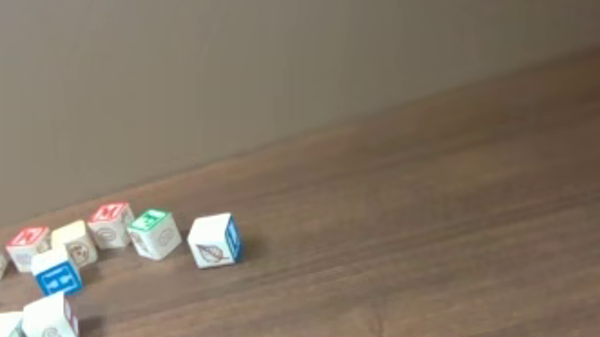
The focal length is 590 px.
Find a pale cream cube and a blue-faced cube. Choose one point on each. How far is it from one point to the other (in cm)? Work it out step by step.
Pale cream cube: at (48, 317), depth ≈ 41.3 cm
Blue-faced cube: at (53, 267), depth ≈ 48.2 cm
Offset across the image ≈ 3.0 cm
Depth offset = 48.2 − 41.3 = 6.9 cm
Distance = √(offset across the image² + depth offset²) = √(3.0² + 6.9²) = 7.5 cm
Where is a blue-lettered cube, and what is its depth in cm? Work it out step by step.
Pixel: (212, 236)
Opposite edges: (209, 216), (219, 265)
Size in the image = √((219 − 209)² + (265 − 216)²) = 50 px
Physical size ≈ 3.9 cm
Depth = focal length × physical size / size in the image = 590 × 3.9 / 50 = 46.0 cm
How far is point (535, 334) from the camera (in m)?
0.31
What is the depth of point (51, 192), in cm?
64.5
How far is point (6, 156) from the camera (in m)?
0.62
